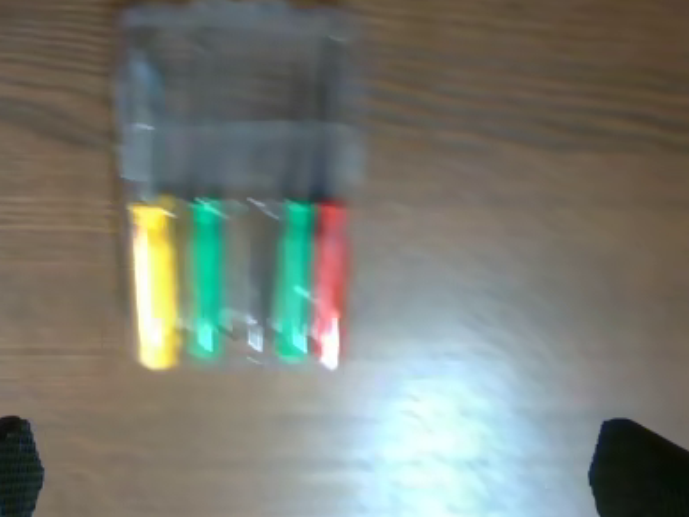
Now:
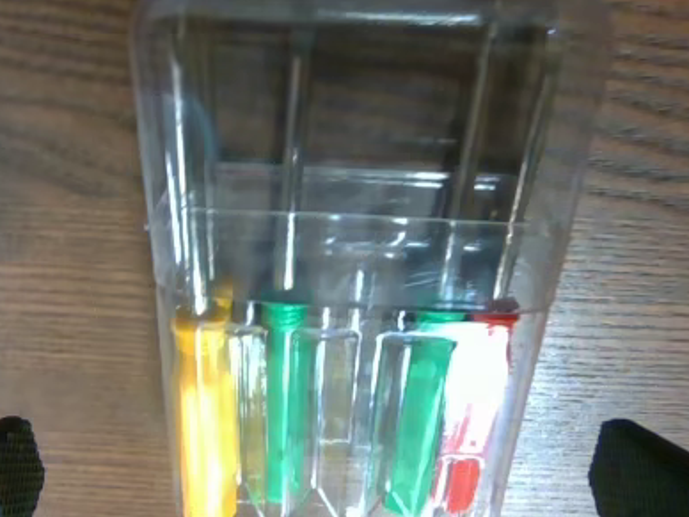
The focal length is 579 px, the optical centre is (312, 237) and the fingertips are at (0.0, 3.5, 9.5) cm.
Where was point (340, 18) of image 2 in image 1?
[227, 30]
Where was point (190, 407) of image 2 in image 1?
[142, 264]
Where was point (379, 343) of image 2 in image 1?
[263, 224]
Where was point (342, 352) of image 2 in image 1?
[241, 230]
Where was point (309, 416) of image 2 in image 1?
[223, 272]
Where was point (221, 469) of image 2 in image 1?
[164, 312]
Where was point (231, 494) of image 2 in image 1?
[172, 335]
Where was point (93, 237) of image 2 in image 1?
[81, 174]
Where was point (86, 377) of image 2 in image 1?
[73, 281]
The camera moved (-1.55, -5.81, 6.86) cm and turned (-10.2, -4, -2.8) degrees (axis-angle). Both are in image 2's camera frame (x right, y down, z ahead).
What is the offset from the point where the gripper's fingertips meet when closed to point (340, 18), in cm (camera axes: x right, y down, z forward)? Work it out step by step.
In image 1: (227, 30)
Lens distortion: small
With the camera's turn undone = (227, 30) rotated by (10.2, 4, 2.8) degrees = (276, -97)
Parallax in y = -97 - 18 = -115 px
Pixels from centre = -97 - 237 = -334 px
Depth = (focal length * move down - pixels from centre * move ahead) / parallax = (579 * (-5.81) - (-334) * 6.86) / (-115) = (-3363.99 - (-2291.24)) / (-115) = -1072.75 / (-115) = 9.3 cm
Right of the camera = (x - centre x) * depth / focal length = (340 - 312) * 9.3 / 579 = 0.4 cm
Down from the camera = (y - centre y) * depth / focal length = (18 - 237) * 9.3 / 579 = -3.5 cm
From the fingertips = (right, down, depth) - fingertips = (0.4, -3.5, 9.3) - (0.0, 3.5, 9.5) = (0.4, -7.0, -0.2) cm
Would the fingertips close on that exact spot? no
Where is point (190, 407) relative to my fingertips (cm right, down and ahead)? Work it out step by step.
In image 1: (142, 264)
Lens distortion: small
With the camera's turn undone = (142, 264) rotated by (10.2, 4, 2.8) degrees = (185, 154)
Parallax in y = 154 - 407 = -253 px
Pixels from centre = 154 - 237 = -83 px
Depth = (focal length * move down - pixels from centre * move ahead) / parallax = (579 * (-5.81) - (-83) * 6.86) / (-253) = (-3363.99 - (-569.38)) / (-253) = -2794.61 / (-253) = 11.0 cm
Right of the camera = (x - centre x) * depth / focal length = (190 - 312) * 11.0 / 579 = -2.3 cm
Down from the camera = (y - centre y) * depth / focal length = (407 - 237) * 11.0 / 579 = 3.2 cm
From the fingertips = (right, down, depth) - fingertips = (-2.3, 3.2, 11.0) - (0.0, 3.5, 9.5) = (-2.3, -0.3, 1.5) cm
Would the fingertips close on that exact spot? maybe
